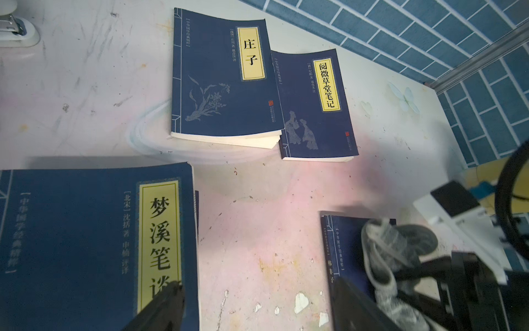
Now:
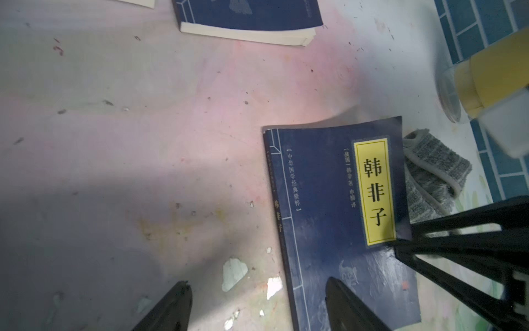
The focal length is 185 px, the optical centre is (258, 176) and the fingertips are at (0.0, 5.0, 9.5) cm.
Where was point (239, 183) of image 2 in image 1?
[306, 246]
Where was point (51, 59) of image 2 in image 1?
[233, 177]
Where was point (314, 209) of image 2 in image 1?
[351, 270]
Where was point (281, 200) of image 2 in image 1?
[333, 261]
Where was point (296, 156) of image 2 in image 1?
[341, 233]
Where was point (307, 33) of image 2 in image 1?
[348, 157]
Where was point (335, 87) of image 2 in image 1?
[365, 187]
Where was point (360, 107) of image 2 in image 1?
[382, 200]
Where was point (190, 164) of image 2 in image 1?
[282, 231]
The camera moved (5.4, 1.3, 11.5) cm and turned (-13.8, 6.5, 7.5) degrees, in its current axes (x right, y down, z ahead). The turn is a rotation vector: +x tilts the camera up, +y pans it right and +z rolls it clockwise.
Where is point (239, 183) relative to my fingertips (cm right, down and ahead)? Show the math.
In image 1: (306, 246)
Lens distortion: small
With the camera's turn undone = (306, 246) rotated by (13.8, -6.5, -7.5) degrees = (287, 193)
Shift in x = 287 - 239 = 48 px
Pixels from centre = 287 - 258 = 29 px
Depth = (focal length * move right - pixels from centre * move ahead) / shift = (185 * 5.4 - 29 * 11.5) / 48 = (999 - 333.5) / 48 = 665.5 / 48 = 13.9 cm
Right of the camera = (x - centre x) * depth / focal length = (239 - 258) * 13.9 / 185 = -1.4 cm
Down from the camera = (y - centre y) * depth / focal length = (183 - 176) * 13.9 / 185 = 0.5 cm
Offset = (right, down, depth) - fingertips = (-1.4, 0.5, 13.9) - (0.0, 5.0, 9.5) = (-1.4, -4.5, 4.4) cm
Between the fingers? no
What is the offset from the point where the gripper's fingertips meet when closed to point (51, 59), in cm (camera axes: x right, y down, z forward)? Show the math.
In image 1: (233, 177)
Lens distortion: small
With the camera's turn undone = (233, 177) rotated by (13.8, -6.5, -7.5) degrees = (208, 136)
Shift in x = 208 - 51 = 157 px
Pixels from centre = 208 - 258 = -50 px
Depth = (focal length * move right - pixels from centre * move ahead) / shift = (185 * 5.4 - (-50) * 11.5) / 157 = (999 - (-575)) / 157 = 1574 / 157 = 10.0 cm
Right of the camera: about -11.2 cm
Down from the camera: about -5.9 cm
Offset = (right, down, depth) - fingertips = (-11.2, -5.9, 10.0) - (0.0, 5.0, 9.5) = (-11.2, -10.9, 0.5) cm
Between the fingers? no
